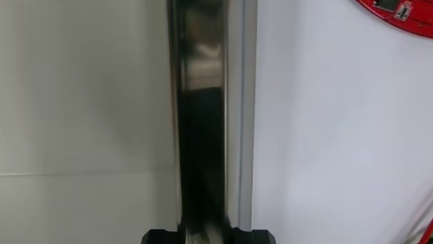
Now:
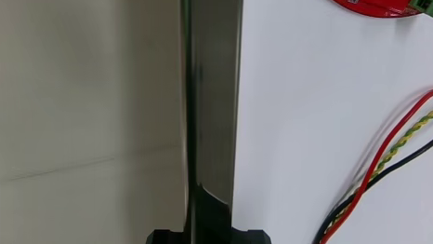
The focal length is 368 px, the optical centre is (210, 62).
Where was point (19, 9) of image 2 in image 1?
out of view
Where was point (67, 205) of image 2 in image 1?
out of view
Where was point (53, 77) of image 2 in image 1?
out of view
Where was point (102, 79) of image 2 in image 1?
out of view
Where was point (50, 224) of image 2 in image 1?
out of view
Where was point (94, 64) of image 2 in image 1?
out of view
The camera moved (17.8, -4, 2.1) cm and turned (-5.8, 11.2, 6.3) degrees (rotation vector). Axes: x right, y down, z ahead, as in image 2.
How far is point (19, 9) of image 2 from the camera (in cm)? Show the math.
Match in image 1: out of view, so can't triangulate
Estimated depth ≈ 10.5 cm
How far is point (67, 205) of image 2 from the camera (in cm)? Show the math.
Match in image 1: out of view, so can't triangulate
Estimated depth ≈ 13.9 cm
